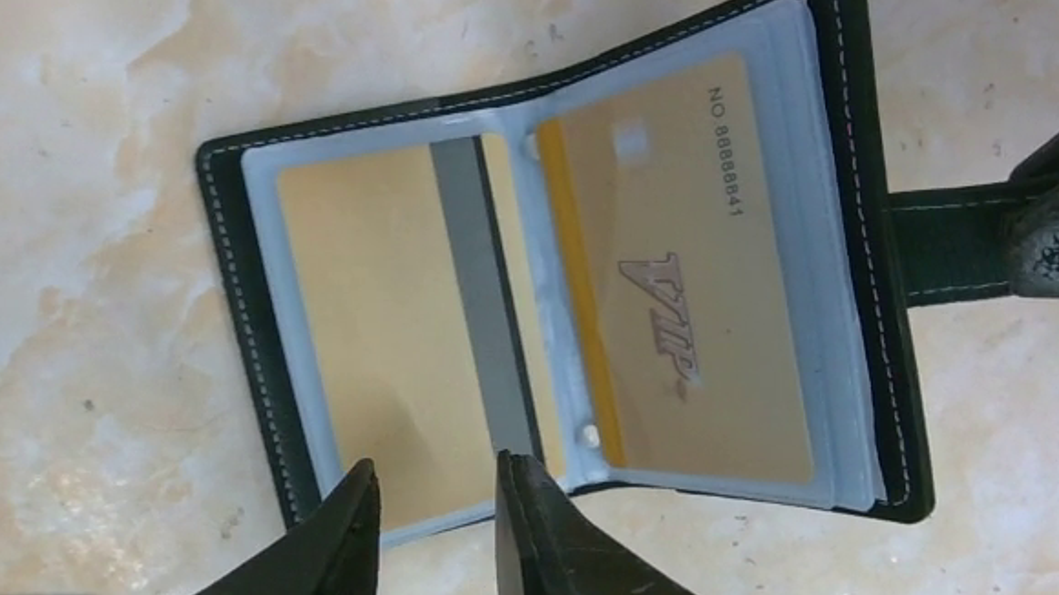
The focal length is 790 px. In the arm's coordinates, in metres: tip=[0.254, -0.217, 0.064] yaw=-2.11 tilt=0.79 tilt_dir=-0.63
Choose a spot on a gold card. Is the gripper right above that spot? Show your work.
Gold card: at (652, 154)
Going straight down, the gripper lands at: (431, 438)
Offset right in the picture ≈ 0.042 m
Offset up in the picture ≈ 0.062 m
Picture right, in the arm's axes = (cos(yaw), sin(yaw)) = (cos(-2.11), sin(-2.11)) = (-0.513, -0.858)
Picture up, in the arm's axes = (-sin(yaw), cos(yaw)) = (0.858, -0.513)
Move = offset right · picture right + offset up · picture up = 0.042 · (-0.513, -0.858) + 0.062 · (0.858, -0.513) = (0.032, -0.068) m
New position = tip + move = (0.254, -0.217) + (0.032, -0.068) = (0.286, -0.285) m
Length of the move = √(0.032² + (-0.068)²) = 0.075 m
Lined up (within 0.02 m)? 0.075 ≥ 0.02, so no
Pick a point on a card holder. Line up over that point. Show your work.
Card holder: at (501, 294)
Going straight down, the gripper lands at: (431, 438)
Offset right in the picture ≈ 0.017 m
Offset up in the picture ≈ 0.034 m
Picture right, in the arm's axes = (cos(yaw), sin(yaw)) = (cos(-2.11), sin(-2.11)) = (-0.513, -0.858)
Picture up, in the arm's axes = (-sin(yaw), cos(yaw)) = (0.858, -0.513)
Move = offset right · picture right + offset up · picture up = 0.017 · (-0.513, -0.858) + 0.034 · (0.858, -0.513) = (0.020, -0.032) m
New position = tip + move = (0.254, -0.217) + (0.020, -0.032) = (0.274, -0.249) m
Length of the move = √(0.020² + (-0.032)²) = 0.038 m
Already lined up (within 0.02 m)? 0.038 ≥ 0.02, so no
